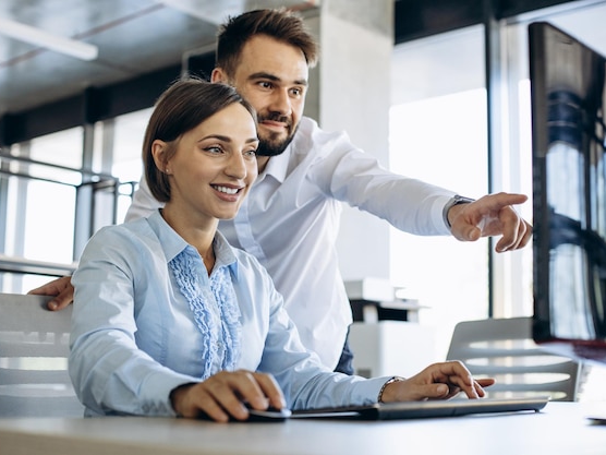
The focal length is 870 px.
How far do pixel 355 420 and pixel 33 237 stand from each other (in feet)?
24.1

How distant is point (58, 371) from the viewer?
4.65 ft

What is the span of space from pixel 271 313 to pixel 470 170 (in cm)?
384

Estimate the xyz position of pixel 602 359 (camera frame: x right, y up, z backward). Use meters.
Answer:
(0.28, -0.12, -0.82)

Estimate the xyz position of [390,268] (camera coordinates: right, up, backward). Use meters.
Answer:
(0.54, -0.25, -5.32)

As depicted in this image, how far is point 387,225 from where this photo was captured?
5306 millimetres

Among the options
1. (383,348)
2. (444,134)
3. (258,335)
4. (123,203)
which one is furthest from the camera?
(123,203)

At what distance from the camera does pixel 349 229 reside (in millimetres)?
5007

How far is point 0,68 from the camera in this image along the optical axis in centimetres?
722

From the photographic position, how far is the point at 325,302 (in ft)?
6.70

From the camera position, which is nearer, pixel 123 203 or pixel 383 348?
pixel 383 348

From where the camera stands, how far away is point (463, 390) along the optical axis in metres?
1.15

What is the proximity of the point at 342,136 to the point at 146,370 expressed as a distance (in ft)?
4.25

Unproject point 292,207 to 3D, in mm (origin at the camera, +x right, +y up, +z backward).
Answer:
(-24, 46, -2029)

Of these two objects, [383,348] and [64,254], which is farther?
[64,254]

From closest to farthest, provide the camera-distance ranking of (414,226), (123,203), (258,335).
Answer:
(258,335) → (414,226) → (123,203)

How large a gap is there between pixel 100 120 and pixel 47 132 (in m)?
0.74

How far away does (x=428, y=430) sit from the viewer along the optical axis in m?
0.77

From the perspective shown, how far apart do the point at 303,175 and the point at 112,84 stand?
577 centimetres

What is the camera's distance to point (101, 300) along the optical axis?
43.1 inches

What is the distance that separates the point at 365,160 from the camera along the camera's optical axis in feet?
6.72

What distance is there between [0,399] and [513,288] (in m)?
3.96
